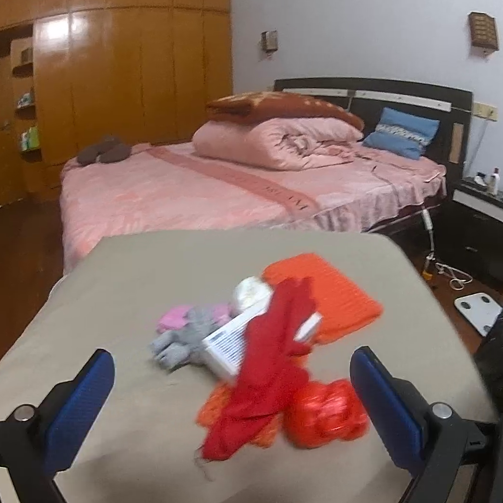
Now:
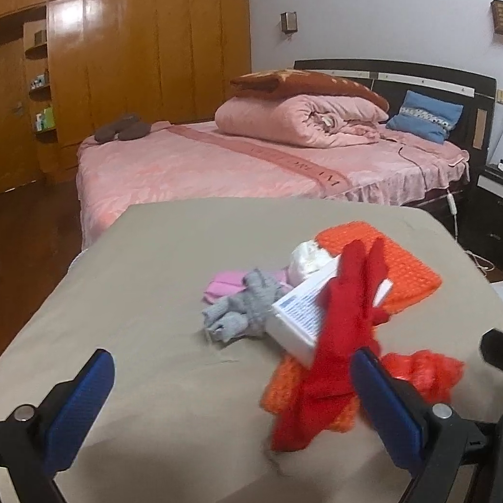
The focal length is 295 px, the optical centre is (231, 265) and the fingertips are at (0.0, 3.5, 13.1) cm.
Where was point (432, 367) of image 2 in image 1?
[345, 395]
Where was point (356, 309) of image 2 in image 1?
[274, 344]
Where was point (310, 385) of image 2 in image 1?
[232, 407]
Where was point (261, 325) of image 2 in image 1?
[198, 355]
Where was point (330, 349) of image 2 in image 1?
[249, 378]
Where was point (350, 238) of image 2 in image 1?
[286, 275]
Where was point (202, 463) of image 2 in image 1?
[153, 468]
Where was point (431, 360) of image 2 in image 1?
[346, 389]
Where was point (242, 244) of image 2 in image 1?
[197, 278]
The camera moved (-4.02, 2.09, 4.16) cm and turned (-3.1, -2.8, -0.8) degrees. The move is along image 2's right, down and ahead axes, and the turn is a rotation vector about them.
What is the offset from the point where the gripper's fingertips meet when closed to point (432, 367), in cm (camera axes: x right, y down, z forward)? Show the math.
Same point in image 1: (345, 395)
Lens distortion: too large to triangulate
Depth ≈ 15.4 cm
Right of the camera ≈ 13.3 cm
Down from the camera ≈ 6.8 cm
Offset = (right, down, depth) - fingertips = (13.3, 6.8, 15.4) - (0.0, 3.5, 13.1) = (13.3, 3.3, 2.3) cm
Is that point where the fingertips would close? no
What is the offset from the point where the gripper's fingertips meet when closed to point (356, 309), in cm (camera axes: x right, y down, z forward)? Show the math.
Same point in image 1: (274, 344)
Lens distortion: too large to triangulate
Depth ≈ 18.2 cm
Right of the camera ≈ 8.2 cm
Down from the camera ≈ 2.9 cm
Offset = (right, down, depth) - fingertips = (8.2, 2.9, 18.2) - (0.0, 3.5, 13.1) = (8.2, -0.6, 5.1) cm
Is that point where the fingertips would close? no
